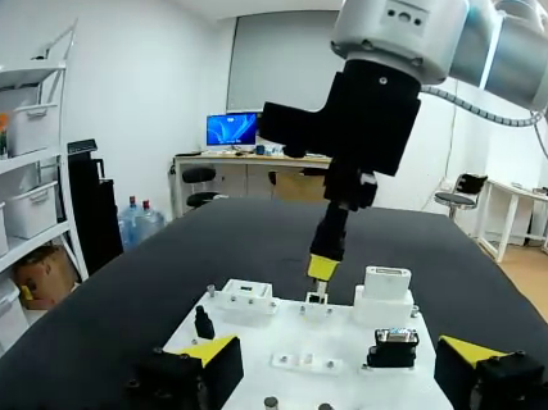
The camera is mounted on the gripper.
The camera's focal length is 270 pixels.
The point at x=342, y=311 and the point at x=190, y=191: which is further from the camera? Between the point at x=342, y=311 and the point at x=190, y=191, the greater distance from the camera belongs to the point at x=190, y=191.
The point at x=238, y=168 and the point at x=493, y=379: which is further from the camera? Between the point at x=238, y=168 and the point at x=493, y=379, the greater distance from the camera belongs to the point at x=238, y=168.
The point at x=232, y=110 and the point at x=175, y=203: which is further from the camera? Between the point at x=232, y=110 and the point at x=175, y=203, the greater distance from the camera belongs to the point at x=232, y=110.
Is the point at x=522, y=185 less than 0.7m out from the lens? (yes/no) no
Based on this photo, what's the distance between the point at x=238, y=168 and the point at x=342, y=311? Give it in meters. A rough figure will do. The vector from the point at x=238, y=168 to the point at x=342, y=311 has a length of 2.9m.
How far from the point at x=232, y=110 is the point at x=175, y=203? Give it in meters. A rough figure will do. A straight line from the point at x=175, y=203 to the point at x=232, y=110 would be 1.3m long.
